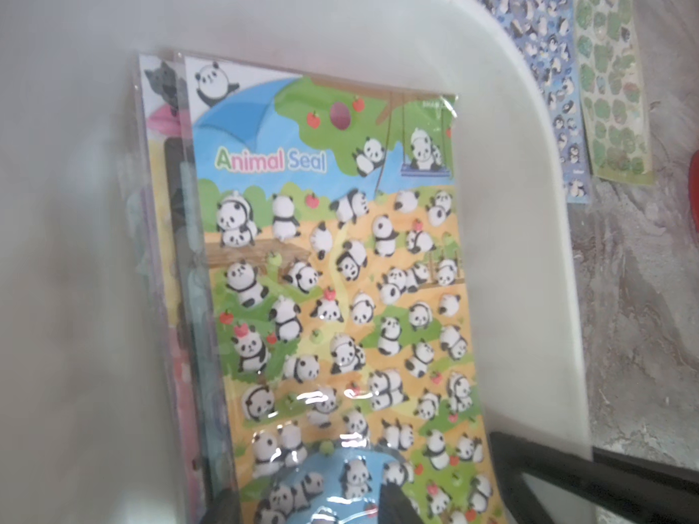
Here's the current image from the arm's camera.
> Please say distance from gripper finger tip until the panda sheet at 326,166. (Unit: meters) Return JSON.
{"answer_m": 0.091}
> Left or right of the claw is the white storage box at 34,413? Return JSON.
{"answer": "left"}
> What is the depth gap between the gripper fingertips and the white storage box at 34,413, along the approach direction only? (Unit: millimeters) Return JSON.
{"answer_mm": 18}
